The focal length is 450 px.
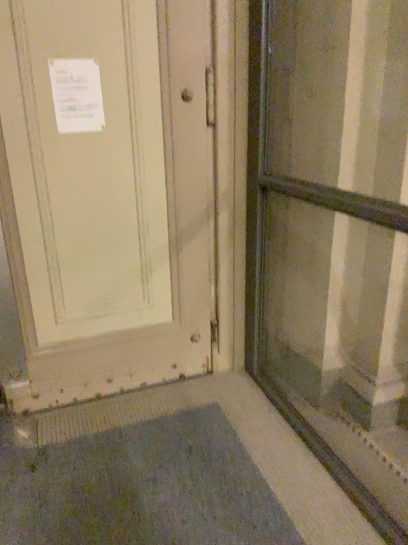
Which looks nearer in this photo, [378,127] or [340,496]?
[340,496]

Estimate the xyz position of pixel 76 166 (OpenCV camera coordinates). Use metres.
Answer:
(-0.58, -0.46, 2.07)

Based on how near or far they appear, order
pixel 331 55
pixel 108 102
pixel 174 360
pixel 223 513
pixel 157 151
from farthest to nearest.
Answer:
1. pixel 174 360
2. pixel 157 151
3. pixel 108 102
4. pixel 331 55
5. pixel 223 513

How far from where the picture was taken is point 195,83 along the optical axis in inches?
84.1

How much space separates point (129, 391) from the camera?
2492mm

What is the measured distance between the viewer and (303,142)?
2152mm

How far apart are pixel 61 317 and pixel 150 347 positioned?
0.51 metres

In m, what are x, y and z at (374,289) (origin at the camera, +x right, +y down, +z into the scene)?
(0.81, 0.11, 2.12)

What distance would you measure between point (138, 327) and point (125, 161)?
0.87 metres

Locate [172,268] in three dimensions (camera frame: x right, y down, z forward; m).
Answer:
(-0.16, 0.01, 2.38)

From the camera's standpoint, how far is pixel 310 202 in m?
1.79

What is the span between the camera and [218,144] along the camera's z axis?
7.45 ft

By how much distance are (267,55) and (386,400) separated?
5.75 feet

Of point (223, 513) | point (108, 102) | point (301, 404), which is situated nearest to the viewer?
point (223, 513)

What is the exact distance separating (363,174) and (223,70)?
83cm

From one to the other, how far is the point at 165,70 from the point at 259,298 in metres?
1.31

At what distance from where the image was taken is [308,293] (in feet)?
7.59

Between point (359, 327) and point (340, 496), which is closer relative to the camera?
point (340, 496)

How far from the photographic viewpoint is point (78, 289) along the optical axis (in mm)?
2254

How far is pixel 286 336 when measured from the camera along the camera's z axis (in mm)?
2523

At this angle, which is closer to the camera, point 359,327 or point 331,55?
point 331,55

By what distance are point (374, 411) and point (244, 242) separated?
1054 millimetres

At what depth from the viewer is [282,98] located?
2.25 meters
